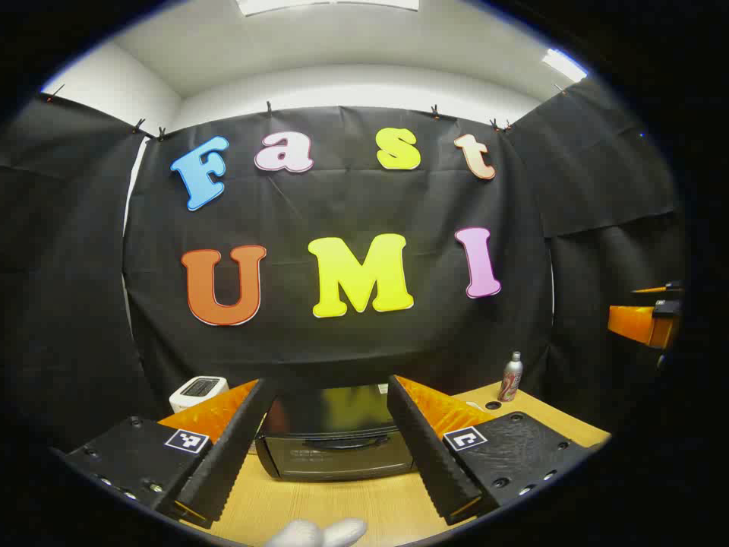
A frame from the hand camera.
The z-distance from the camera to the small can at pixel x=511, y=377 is 0.53 m.
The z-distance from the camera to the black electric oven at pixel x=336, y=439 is 0.29 m.
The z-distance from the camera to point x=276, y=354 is 0.65 m.
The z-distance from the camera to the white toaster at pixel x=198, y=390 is 0.43 m.
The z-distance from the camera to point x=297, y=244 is 0.74 m.
